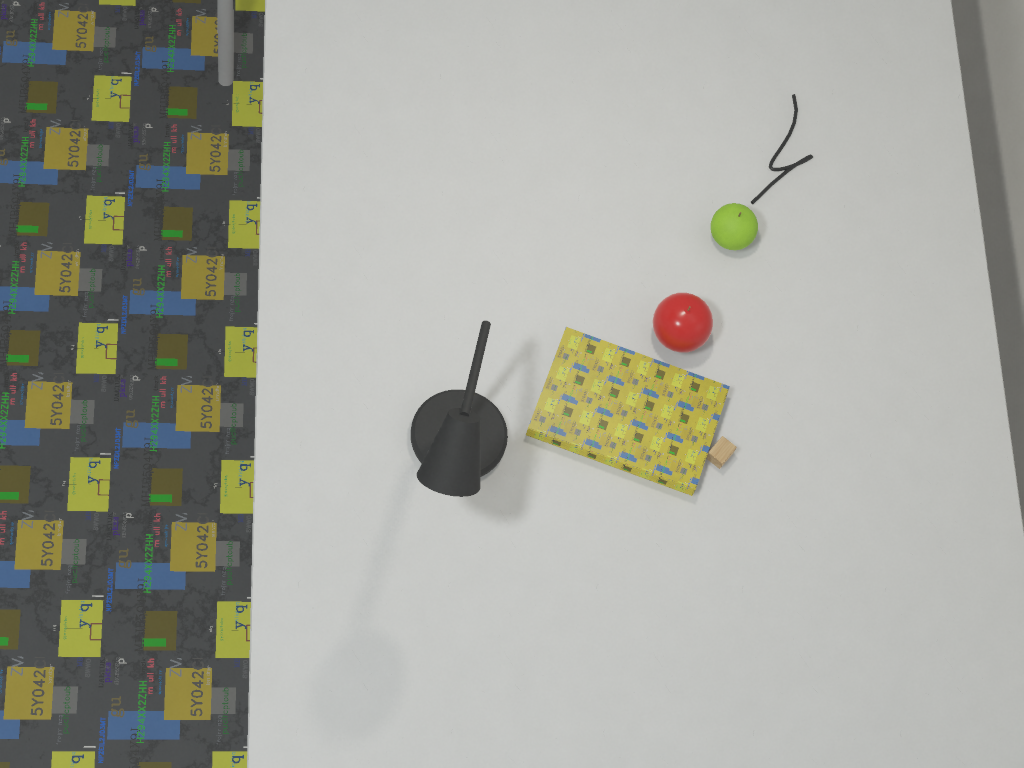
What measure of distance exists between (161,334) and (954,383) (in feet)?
4.81

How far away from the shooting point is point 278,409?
9.302 feet

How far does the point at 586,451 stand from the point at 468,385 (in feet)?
1.05

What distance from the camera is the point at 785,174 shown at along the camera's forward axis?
3.08 meters

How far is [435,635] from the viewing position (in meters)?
2.73

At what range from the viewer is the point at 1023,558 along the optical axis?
2876 millimetres

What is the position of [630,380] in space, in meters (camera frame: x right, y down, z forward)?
(0.163, -0.005, 2.889)

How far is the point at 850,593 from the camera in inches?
111.19

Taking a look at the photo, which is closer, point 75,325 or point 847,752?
point 847,752

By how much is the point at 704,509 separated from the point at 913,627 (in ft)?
1.05

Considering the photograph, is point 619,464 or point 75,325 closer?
point 619,464

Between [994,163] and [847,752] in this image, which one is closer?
[847,752]

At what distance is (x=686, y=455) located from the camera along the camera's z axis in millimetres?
2852

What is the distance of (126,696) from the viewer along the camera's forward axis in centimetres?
346.6

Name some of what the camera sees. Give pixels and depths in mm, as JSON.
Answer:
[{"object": "book", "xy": [628, 411], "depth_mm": 2869}]

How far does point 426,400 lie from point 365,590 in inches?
10.99

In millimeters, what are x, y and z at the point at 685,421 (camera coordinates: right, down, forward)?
(237, 51, 2873)

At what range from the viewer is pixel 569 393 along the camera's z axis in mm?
2870
